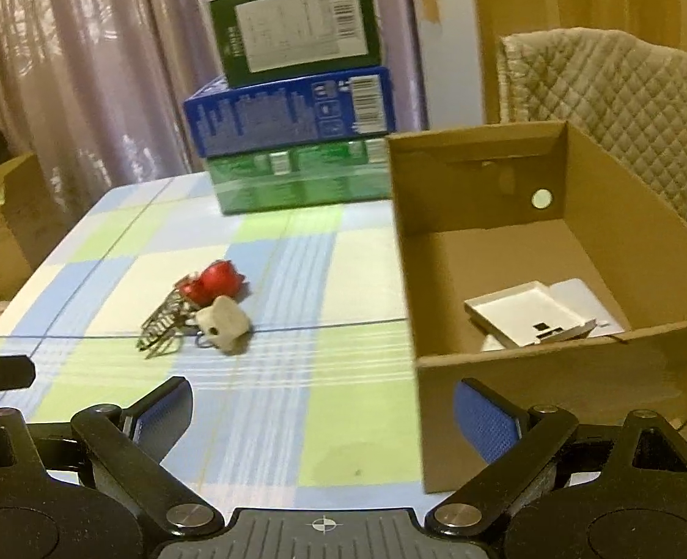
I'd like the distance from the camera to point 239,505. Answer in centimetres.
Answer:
Approximately 30 cm.
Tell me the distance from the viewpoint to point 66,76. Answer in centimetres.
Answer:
145 cm from the camera.
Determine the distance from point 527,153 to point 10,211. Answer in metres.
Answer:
Estimated: 1.30 m.
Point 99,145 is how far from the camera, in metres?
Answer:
It's about 1.65 m away.
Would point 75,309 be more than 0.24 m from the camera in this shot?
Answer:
yes
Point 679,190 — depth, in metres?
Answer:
0.71 m, roughly.
